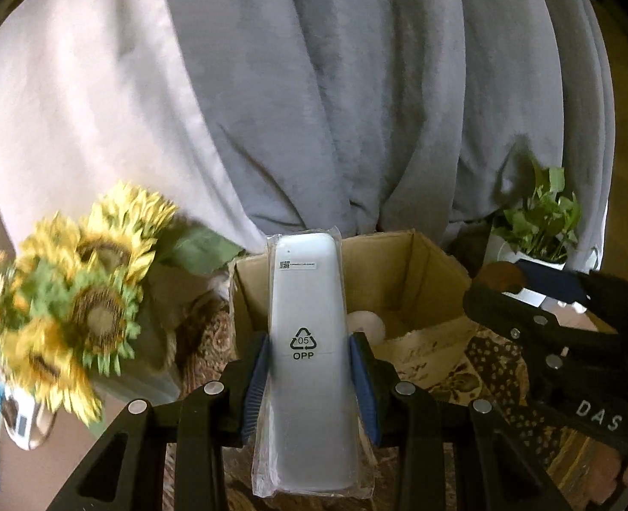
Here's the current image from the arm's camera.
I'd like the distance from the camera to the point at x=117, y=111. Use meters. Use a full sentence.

The distance from the camera to the point at x=117, y=111 is 0.189 meters.

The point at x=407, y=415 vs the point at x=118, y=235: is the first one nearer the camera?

Yes

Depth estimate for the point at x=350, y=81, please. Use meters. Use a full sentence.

From the lens, the point at x=350, y=81 is about 0.241 meters away.

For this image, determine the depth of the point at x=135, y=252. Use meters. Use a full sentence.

The point at x=135, y=252 sits 0.182 meters from the camera.

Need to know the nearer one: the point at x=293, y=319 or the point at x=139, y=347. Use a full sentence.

Depth-wise, of the point at x=293, y=319 and the point at x=139, y=347, the nearer is the point at x=293, y=319.

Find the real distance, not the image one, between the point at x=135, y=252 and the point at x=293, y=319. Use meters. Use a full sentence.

As the crow flies, the point at x=135, y=252 to the point at x=293, y=319 is 0.155 meters.

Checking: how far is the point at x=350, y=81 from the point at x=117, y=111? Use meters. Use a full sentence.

The estimated distance from the point at x=117, y=111 to the point at x=350, y=81 is 0.254 meters.

